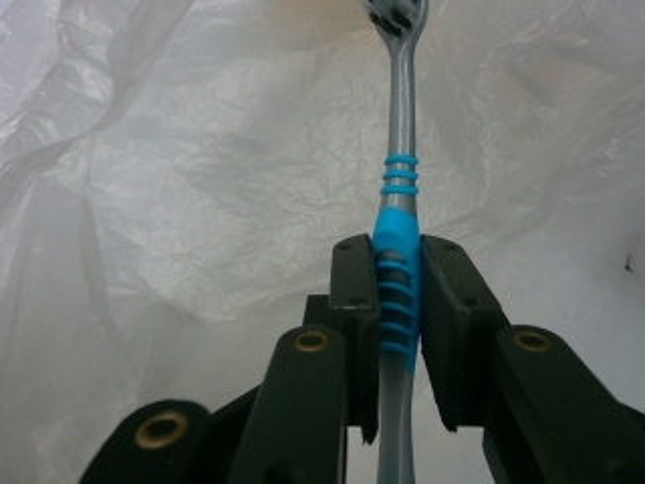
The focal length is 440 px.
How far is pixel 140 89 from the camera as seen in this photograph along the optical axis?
25.2 cm

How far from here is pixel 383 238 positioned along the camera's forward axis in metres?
0.102

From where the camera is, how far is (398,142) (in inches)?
4.38

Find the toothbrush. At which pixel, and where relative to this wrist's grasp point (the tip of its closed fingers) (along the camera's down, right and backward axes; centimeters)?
[400,182], offset (-2.1, 0.0, 0.2)

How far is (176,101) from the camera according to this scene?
24.9 centimetres

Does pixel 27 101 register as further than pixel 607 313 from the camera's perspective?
Yes

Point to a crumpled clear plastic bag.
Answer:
(182, 152)

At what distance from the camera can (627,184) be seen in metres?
0.225

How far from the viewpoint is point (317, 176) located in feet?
0.757

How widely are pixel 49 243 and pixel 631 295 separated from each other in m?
0.288

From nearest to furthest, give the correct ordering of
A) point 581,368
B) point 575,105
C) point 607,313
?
1. point 581,368
2. point 607,313
3. point 575,105

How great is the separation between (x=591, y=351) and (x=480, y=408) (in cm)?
15.7

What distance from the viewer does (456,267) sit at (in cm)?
9.0

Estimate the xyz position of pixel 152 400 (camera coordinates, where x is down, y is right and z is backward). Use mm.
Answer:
(69, -73, -195)

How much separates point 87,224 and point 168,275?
5.0 cm

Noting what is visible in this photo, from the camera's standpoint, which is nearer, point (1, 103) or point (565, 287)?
point (565, 287)

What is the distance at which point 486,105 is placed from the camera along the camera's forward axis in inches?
9.51

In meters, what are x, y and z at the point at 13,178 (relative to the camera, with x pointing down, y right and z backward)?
(-0.033, -0.159, -0.237)

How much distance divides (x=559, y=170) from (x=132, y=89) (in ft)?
0.791
